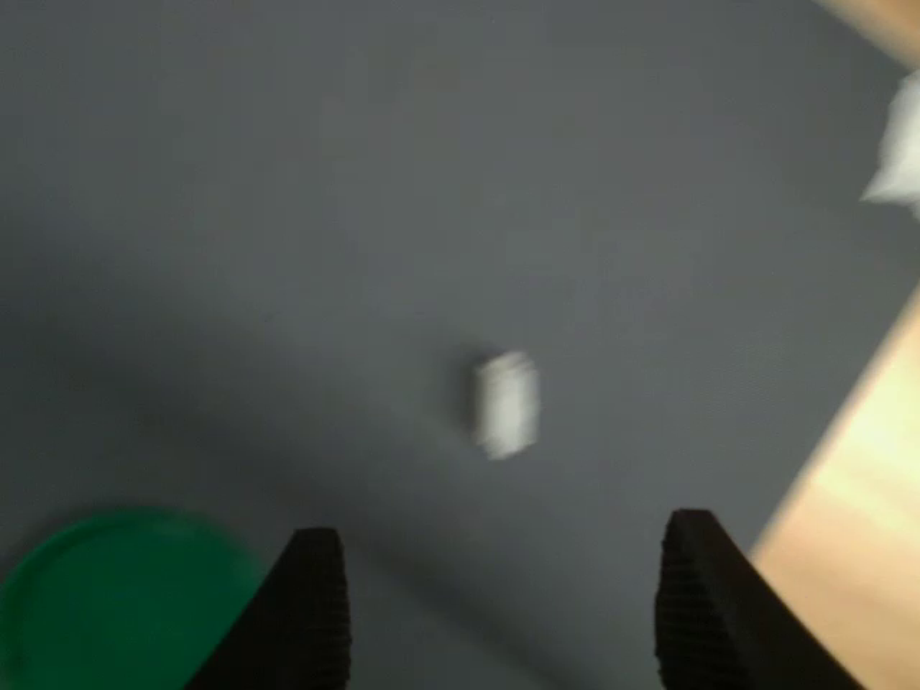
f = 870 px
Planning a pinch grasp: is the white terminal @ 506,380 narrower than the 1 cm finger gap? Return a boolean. False
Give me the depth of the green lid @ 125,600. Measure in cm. 27
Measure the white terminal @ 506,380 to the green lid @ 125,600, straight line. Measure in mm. 136
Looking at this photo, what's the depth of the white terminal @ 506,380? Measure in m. 0.27
